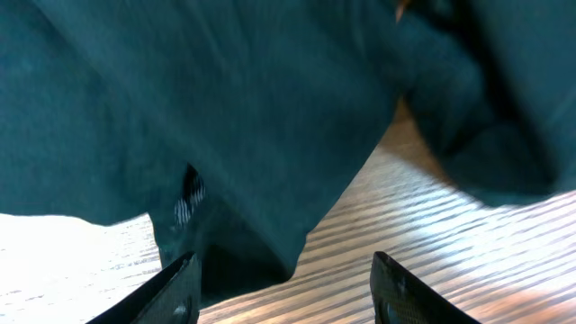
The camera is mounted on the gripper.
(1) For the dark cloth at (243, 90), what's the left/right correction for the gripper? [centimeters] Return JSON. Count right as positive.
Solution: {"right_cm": -2.2}
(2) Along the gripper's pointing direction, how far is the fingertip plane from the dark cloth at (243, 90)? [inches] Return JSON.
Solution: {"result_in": 3.0}
